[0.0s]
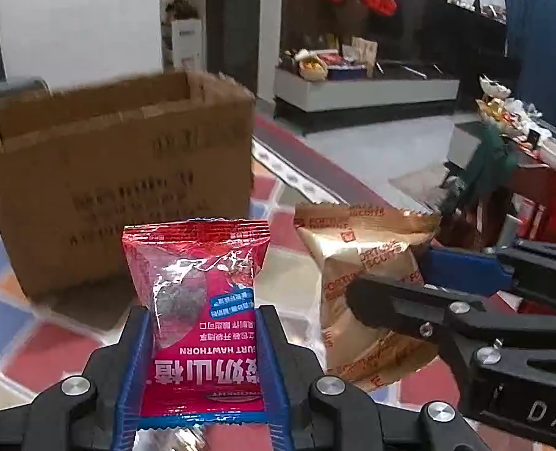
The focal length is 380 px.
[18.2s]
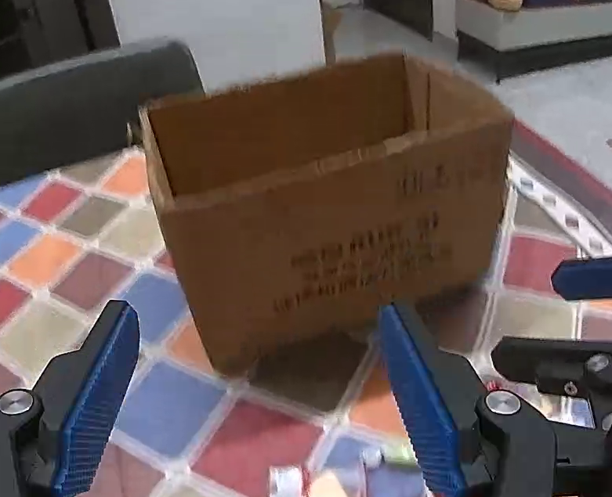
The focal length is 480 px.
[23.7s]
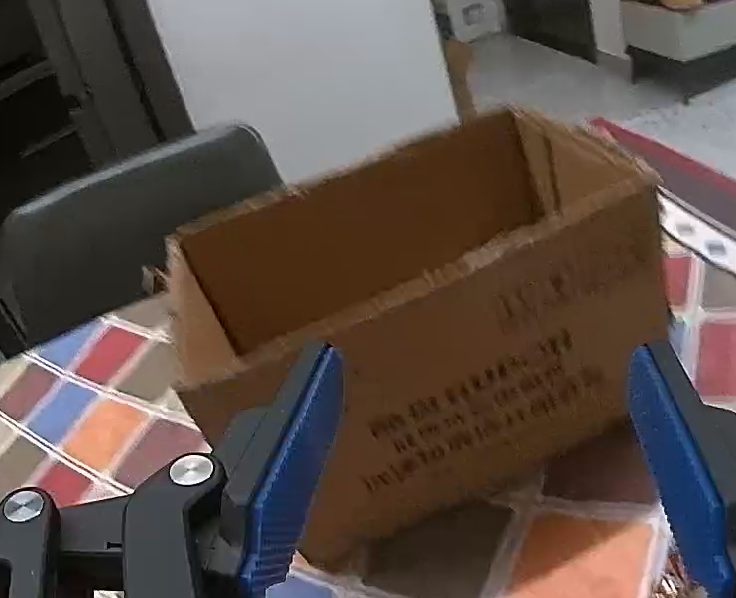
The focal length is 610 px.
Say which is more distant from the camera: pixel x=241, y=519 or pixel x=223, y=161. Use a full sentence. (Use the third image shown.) When pixel x=241, y=519 and pixel x=223, y=161 are compared by camera distance, the farther is pixel x=223, y=161.
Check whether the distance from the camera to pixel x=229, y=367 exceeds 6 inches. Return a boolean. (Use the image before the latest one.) true
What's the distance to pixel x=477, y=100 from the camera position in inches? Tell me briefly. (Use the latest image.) The depth of pixel x=477, y=100 is 103.1 inches.
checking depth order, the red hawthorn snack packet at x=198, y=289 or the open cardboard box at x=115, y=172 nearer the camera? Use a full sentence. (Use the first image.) Looking at the red hawthorn snack packet at x=198, y=289 and the open cardboard box at x=115, y=172, what sits nearer the lens is the red hawthorn snack packet.
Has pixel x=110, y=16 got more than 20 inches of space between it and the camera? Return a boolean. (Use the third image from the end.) true
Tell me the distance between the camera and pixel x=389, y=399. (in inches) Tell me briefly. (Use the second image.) The camera sees pixel x=389, y=399 at a depth of 12.5 inches.
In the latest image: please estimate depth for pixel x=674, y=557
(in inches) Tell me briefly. Pixel x=674, y=557 has a depth from the camera of 10.1 inches.
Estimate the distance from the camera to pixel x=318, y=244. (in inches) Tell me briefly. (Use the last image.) The distance between the lens and pixel x=318, y=244 is 14.8 inches.
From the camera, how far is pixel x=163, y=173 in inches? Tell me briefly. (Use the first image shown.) From the lens, pixel x=163, y=173 is about 11.4 inches away.
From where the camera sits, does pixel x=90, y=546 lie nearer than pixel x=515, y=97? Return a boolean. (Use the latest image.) true
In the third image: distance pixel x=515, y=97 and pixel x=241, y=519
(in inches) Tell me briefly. The 3D distance between pixel x=515, y=97 and pixel x=241, y=519 comes to 105.6 inches.
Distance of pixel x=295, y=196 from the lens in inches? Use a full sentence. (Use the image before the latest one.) The estimated depth of pixel x=295, y=196 from the camera is 10.2 inches.
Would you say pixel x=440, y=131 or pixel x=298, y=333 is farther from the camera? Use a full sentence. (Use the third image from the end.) Comparing pixel x=440, y=131 with pixel x=298, y=333, the object at greater depth is pixel x=440, y=131.
